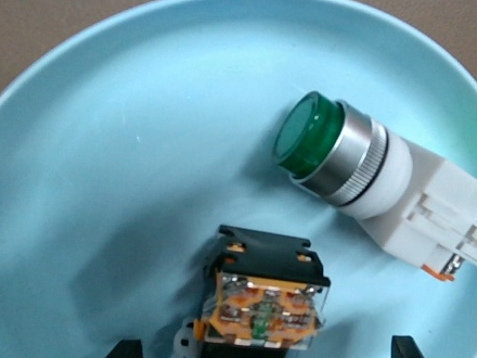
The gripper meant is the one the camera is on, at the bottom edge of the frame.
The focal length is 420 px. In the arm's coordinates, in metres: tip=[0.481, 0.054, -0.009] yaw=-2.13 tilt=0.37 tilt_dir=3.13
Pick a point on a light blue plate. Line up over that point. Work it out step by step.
Light blue plate: pixel (91, 183)
Spot straight below the gripper: (269, 347)
Gap right in the image ≈ -0.050 m
Gap up in the image ≈ 0.075 m
Image right, in the arm's axes = (cos(yaw), sin(yaw)) = (cos(-2.13), sin(-2.13)) = (-0.531, -0.848)
Image up, in the arm's axes = (-sin(yaw), cos(yaw)) = (0.848, -0.531)
Move = gap right * image right + gap up * image up = -0.050 * (-0.531, -0.848) + 0.075 * (0.848, -0.531) = (0.090, 0.003) m
New position = tip + move = (0.481, 0.054) + (0.090, 0.003) = (0.571, 0.057) m
Length of the move = sqrt(0.090^2 + 0.003^2) = 0.090 m
Lined up to begin with (within 0.02 m)? 0.090 >= 0.02, so no
